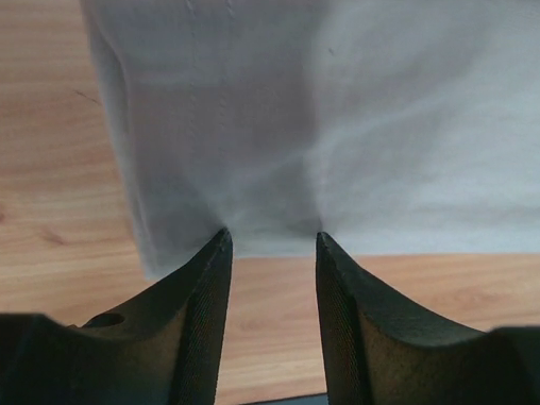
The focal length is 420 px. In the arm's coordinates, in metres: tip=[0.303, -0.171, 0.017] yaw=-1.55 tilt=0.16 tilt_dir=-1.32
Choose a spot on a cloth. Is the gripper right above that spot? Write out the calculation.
Cloth: at (286, 103)
Spot straight below the gripper: (271, 236)
Error right in the image: about 0.003 m
Error up in the image: about 0.060 m
Image right, in the arm's axes = (cos(yaw), sin(yaw)) = (cos(-1.55), sin(-1.55)) = (0.021, -1.000)
Image up, in the arm's axes = (-sin(yaw), cos(yaw)) = (1.000, 0.021)
Move = error right * image right + error up * image up = 0.003 * (0.021, -1.000) + 0.060 * (1.000, 0.021) = (0.060, -0.002) m
Goal = tip + move = (0.303, -0.171) + (0.060, -0.002) = (0.363, -0.173) m
Distance to move = sqrt(0.060^2 + (-0.002)^2) = 0.060 m
Lined up (within 0.02 m)? 0.060 >= 0.02, so no
